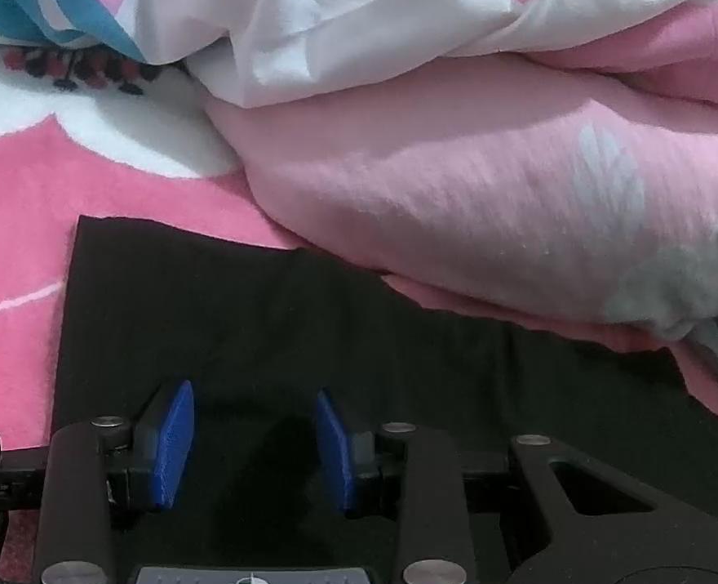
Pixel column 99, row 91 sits 0.224 m from the camera.
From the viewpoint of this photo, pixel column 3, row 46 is 0.208 m away.
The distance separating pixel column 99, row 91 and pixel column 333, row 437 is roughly 0.183 m.
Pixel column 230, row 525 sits 0.130 m from the camera.
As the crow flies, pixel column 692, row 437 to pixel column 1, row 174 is 0.308 m.
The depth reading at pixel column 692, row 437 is 0.257 m.
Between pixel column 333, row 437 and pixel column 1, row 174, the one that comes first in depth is pixel column 333, row 437.
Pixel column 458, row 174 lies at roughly 0.206 m from the camera.
